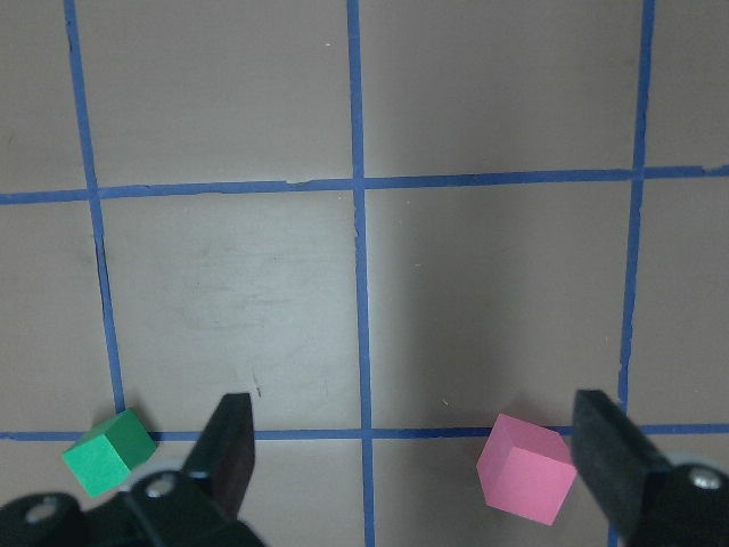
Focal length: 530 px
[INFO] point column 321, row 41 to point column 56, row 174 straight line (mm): 264
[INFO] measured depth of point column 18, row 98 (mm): 462
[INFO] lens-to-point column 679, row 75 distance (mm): 438
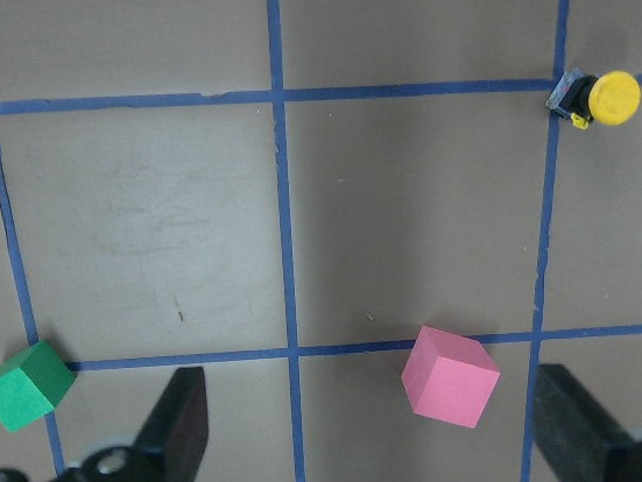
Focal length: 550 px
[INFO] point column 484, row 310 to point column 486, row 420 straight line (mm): 125
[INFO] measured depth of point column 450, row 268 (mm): 508
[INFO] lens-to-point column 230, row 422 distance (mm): 543
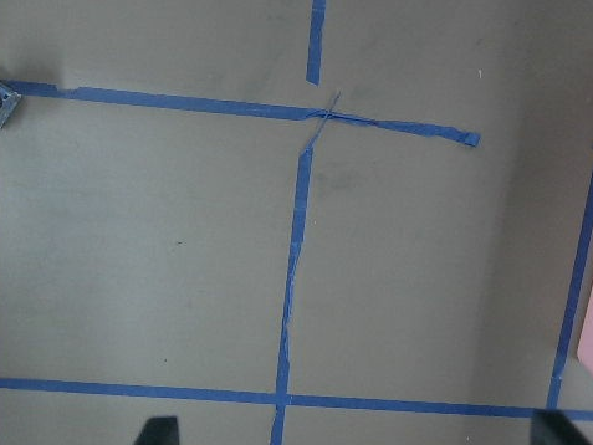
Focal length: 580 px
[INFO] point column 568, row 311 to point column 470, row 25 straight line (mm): 250
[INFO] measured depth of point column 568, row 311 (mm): 483
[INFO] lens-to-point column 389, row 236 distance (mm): 464
